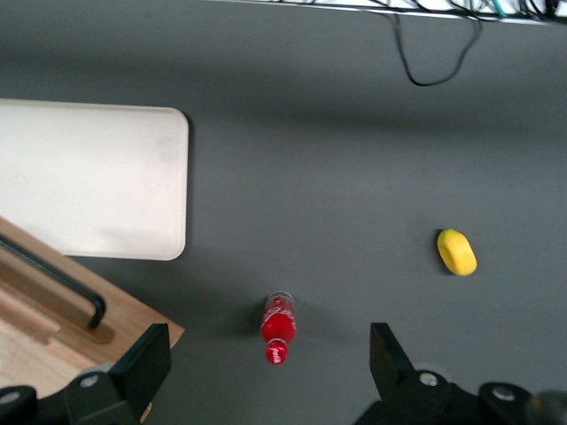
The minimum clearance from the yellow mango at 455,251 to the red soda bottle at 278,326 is 26.7 cm.
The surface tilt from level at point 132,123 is 1 degree.
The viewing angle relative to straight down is 5 degrees.
